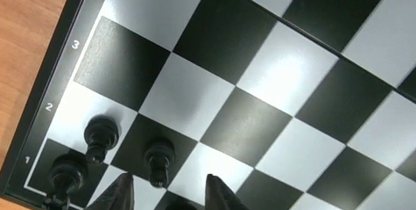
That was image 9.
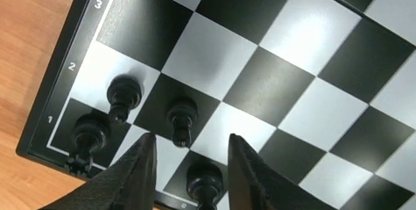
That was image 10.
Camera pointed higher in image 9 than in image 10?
yes
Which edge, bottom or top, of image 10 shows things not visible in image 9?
bottom
